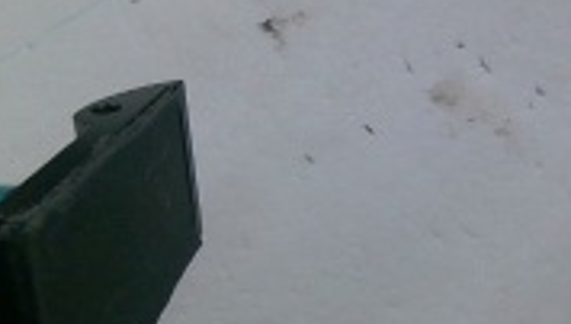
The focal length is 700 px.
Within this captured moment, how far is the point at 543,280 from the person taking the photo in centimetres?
14.6

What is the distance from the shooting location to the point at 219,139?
0.171m

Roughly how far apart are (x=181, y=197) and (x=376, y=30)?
0.338ft

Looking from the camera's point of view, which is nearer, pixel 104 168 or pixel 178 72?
pixel 104 168

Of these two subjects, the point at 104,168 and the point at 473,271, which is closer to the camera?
the point at 104,168

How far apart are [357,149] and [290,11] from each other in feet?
0.161

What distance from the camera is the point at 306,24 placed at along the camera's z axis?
19.1 cm

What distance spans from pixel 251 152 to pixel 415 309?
2.10 inches

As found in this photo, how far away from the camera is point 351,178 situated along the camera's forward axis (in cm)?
16.3

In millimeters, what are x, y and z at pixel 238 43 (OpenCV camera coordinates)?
(-12, -31, 188)

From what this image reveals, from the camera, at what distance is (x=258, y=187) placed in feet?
0.536

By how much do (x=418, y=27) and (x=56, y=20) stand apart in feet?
0.313

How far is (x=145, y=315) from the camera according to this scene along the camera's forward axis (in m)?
0.092

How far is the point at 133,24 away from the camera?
0.633ft

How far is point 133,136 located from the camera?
89 millimetres

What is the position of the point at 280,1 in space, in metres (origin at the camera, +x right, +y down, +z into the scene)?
(-0.001, -0.045, 0.196)

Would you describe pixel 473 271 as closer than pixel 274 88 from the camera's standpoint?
Yes

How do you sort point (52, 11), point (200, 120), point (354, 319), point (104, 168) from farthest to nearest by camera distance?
point (52, 11) → point (200, 120) → point (354, 319) → point (104, 168)

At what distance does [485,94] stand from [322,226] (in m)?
0.056

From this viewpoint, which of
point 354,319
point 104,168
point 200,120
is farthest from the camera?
point 200,120

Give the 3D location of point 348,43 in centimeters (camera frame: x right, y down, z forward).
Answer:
(1.7, -3.2, 18.7)

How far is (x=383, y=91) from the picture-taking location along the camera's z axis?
17.7cm

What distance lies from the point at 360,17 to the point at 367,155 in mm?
46
